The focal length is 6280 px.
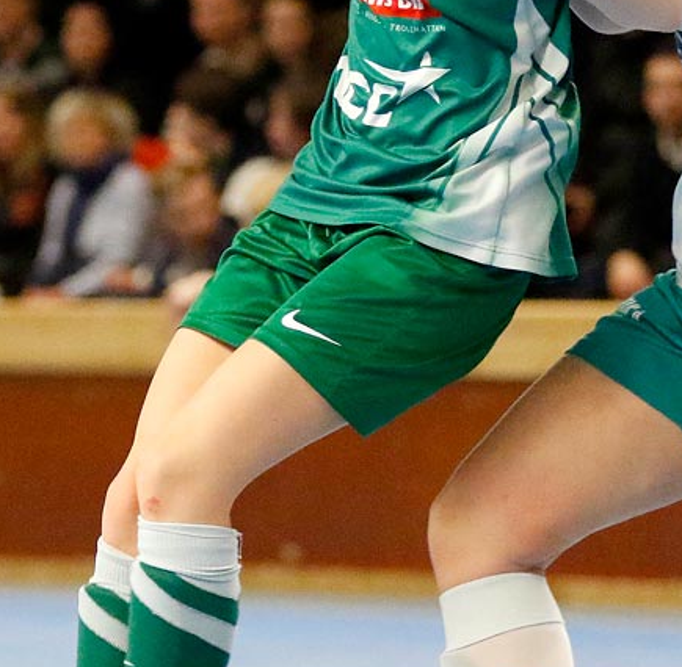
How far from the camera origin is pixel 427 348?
778 centimetres

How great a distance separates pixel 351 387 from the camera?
763 cm

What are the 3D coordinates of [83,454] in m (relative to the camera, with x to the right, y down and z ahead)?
(-0.82, 0.39, 20.13)

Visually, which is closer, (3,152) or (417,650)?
(417,650)

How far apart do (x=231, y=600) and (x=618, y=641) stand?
30.0ft

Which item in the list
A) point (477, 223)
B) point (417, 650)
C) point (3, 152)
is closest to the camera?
point (477, 223)

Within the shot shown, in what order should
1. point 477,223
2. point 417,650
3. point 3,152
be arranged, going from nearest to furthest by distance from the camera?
point 477,223
point 417,650
point 3,152

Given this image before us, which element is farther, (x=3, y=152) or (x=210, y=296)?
(x=3, y=152)

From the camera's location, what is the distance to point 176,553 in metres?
7.60

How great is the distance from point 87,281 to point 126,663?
43.5 ft

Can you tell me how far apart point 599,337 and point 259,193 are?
12.1 m

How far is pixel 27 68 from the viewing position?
2416 cm

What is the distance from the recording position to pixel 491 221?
7.79 meters

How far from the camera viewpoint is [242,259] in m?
8.08

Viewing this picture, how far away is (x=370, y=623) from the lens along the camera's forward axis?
58.2 ft

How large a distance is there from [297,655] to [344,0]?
743cm

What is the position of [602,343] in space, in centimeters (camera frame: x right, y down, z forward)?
(33, 1, 800)

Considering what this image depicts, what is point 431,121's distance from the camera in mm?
7829

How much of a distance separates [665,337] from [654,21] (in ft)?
1.40

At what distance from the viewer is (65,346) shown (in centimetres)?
2013

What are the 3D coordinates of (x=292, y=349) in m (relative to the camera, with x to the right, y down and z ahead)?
(-0.06, 0.02, 7.57)

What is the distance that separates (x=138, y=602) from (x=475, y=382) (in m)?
11.3
